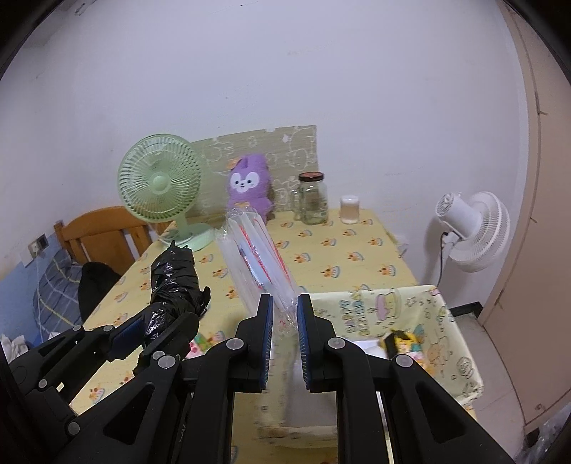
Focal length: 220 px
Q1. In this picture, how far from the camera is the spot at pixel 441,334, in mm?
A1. 180 mm.

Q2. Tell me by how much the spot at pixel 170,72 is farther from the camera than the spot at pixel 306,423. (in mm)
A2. Close to 312 mm.

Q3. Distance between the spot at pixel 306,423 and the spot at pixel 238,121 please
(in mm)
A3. Looks like 729 mm.

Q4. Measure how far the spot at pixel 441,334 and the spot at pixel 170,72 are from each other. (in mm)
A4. Approximately 929 mm.

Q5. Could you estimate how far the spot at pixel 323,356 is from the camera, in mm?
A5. Somewhere near 74 mm.

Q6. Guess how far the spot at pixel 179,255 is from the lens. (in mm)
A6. Close to 166 mm.

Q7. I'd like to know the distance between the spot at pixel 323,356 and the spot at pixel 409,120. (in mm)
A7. 760 mm or so.

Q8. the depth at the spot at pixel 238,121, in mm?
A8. It's 595 mm away.

